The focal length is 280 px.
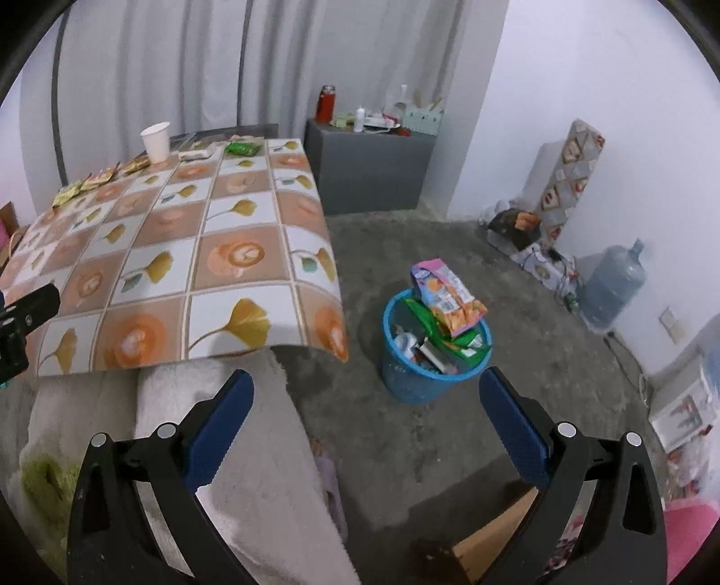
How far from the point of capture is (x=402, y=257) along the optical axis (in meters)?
1.092

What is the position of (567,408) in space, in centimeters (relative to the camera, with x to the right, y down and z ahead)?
(79.6, 41.9, 81.6)

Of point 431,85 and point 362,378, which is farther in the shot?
point 431,85

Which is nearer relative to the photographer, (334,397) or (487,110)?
(334,397)

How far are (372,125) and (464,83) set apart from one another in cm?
52.6

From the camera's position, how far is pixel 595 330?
1.123 metres

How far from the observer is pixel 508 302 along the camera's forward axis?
1076 mm

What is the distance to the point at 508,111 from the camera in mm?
1052

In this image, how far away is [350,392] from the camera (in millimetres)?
706

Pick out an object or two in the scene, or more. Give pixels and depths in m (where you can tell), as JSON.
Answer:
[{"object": "red flask", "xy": [325, 104], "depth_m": 1.061}, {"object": "blue trash basket", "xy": [423, 382]}, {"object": "grey cabinet", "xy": [368, 166], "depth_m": 1.239}, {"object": "pink-and-orange snack bag", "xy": [446, 297]}, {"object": "water jug", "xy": [614, 283]}]

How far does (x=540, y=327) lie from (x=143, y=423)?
130.2 cm

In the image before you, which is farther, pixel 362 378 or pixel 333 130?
pixel 333 130

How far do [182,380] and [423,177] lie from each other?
1499 millimetres

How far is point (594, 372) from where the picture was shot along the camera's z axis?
95.2 centimetres

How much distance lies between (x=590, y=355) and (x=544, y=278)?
46.9cm

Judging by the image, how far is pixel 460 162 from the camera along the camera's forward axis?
1.247m

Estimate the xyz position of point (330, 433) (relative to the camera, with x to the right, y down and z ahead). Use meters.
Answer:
(-0.088, 0.322, 0.626)

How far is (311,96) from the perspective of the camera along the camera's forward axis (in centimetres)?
107.3
